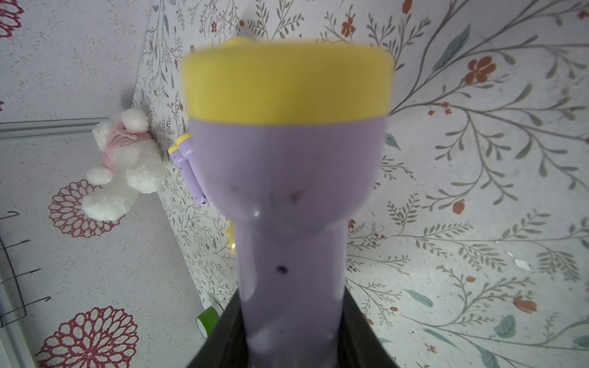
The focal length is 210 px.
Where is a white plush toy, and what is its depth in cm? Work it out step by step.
Position in the image: (132, 174)
Endpoints: (118, 218), (135, 109)
Apparent span = √((135 − 118)² + (218 − 109)²) = 110 px
True span ≈ 25.1 cm
Depth = focal length × true span / apparent span = 210 × 25.1 / 110 = 47.9 cm
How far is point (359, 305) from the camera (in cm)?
26.1
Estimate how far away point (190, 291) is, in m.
0.751
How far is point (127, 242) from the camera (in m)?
0.668
